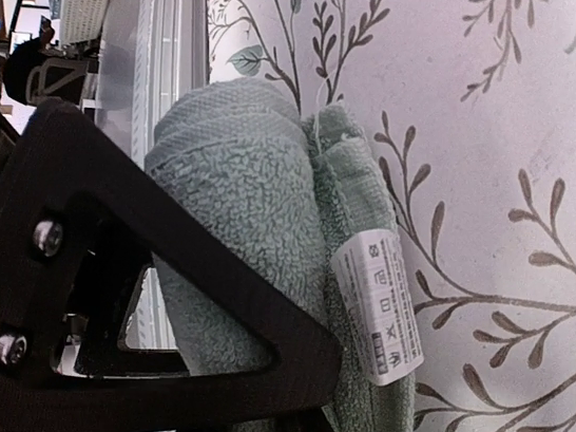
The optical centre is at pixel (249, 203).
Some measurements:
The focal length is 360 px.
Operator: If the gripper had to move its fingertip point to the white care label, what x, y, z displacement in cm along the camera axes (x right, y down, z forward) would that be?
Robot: (2.6, -3.8, -1.6)
